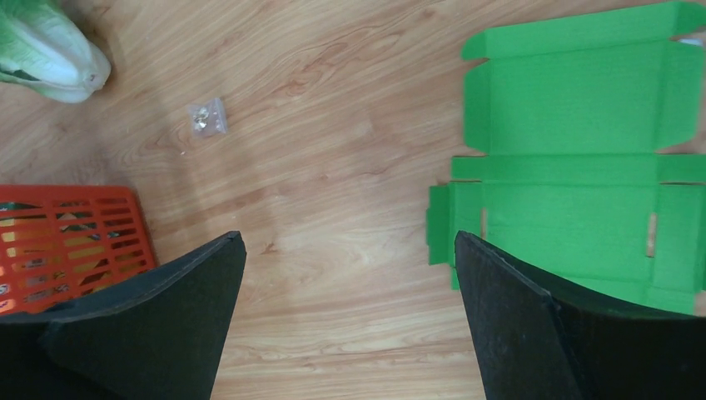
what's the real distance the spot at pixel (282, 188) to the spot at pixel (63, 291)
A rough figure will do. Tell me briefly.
That's roughly 25 cm.
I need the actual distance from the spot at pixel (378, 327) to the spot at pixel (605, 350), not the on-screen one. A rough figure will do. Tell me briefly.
Somewhere around 33 cm.
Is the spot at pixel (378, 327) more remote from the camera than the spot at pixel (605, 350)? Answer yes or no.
Yes
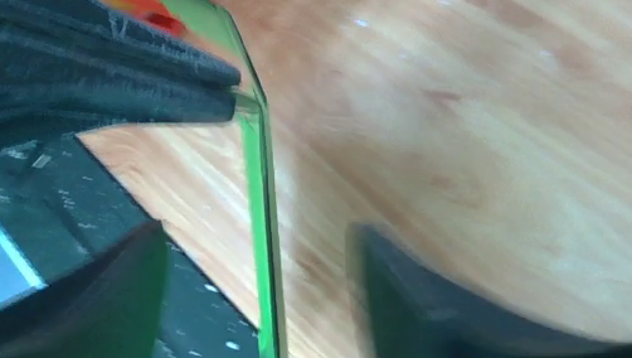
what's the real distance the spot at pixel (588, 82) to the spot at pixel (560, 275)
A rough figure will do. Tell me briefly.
That's roughly 11 cm.
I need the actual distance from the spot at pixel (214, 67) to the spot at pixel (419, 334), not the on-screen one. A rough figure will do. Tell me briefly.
Somewhere around 7 cm.
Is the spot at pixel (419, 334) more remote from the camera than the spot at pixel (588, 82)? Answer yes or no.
No
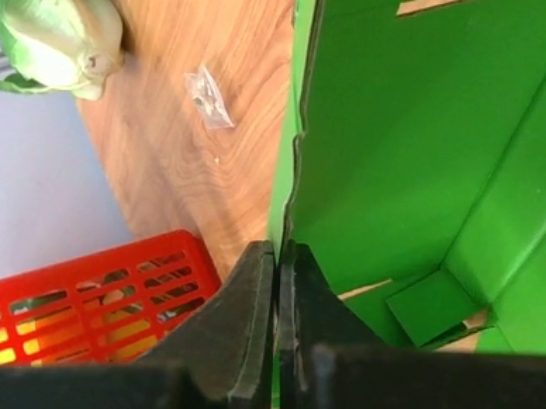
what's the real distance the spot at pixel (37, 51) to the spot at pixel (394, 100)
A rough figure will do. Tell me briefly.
That's roughly 41 cm.
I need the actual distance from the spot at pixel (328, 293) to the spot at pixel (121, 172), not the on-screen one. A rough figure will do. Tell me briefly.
Somewhere around 69 cm.
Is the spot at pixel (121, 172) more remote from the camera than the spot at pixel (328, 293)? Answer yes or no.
Yes
